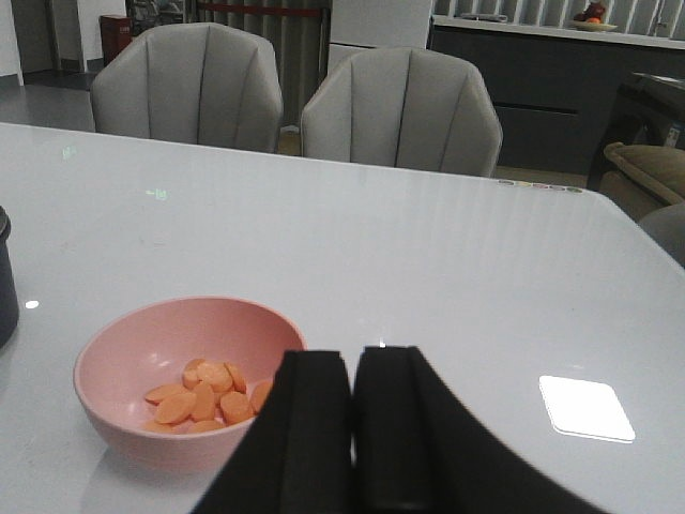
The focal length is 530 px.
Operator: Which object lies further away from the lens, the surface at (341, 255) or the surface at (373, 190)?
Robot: The surface at (373, 190).
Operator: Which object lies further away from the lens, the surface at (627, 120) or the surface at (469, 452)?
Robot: The surface at (627, 120).
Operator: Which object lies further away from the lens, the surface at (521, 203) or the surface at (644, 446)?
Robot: The surface at (521, 203).
